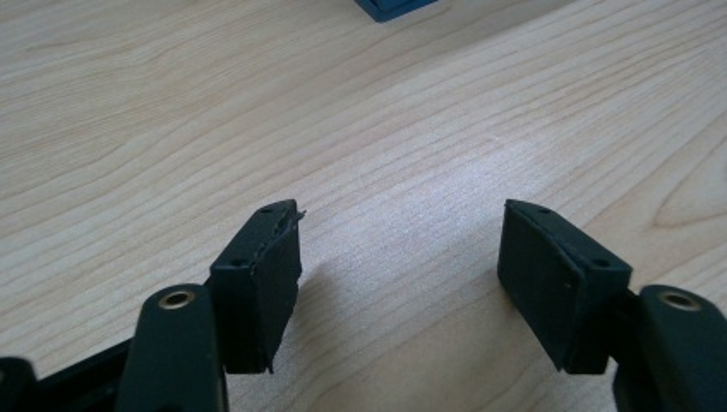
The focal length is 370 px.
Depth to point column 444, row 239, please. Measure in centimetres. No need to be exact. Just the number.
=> 11
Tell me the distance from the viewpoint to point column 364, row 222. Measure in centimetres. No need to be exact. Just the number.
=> 12
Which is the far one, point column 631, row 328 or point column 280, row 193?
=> point column 280, row 193
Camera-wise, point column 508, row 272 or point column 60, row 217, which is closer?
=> point column 508, row 272
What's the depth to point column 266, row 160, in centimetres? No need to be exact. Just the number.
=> 14
